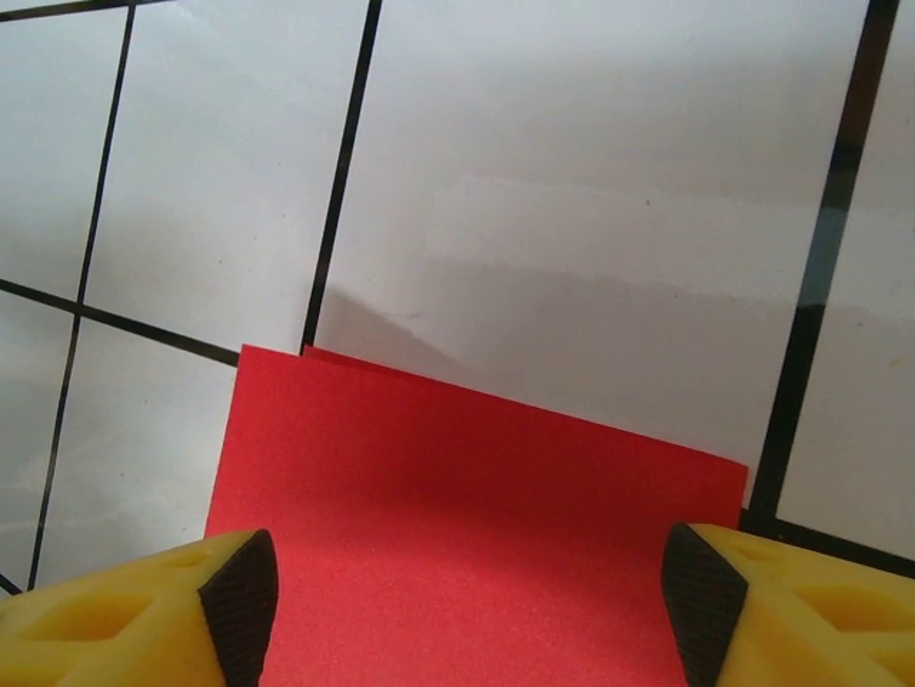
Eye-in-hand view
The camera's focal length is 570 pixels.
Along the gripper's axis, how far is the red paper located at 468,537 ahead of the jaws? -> 14 mm.
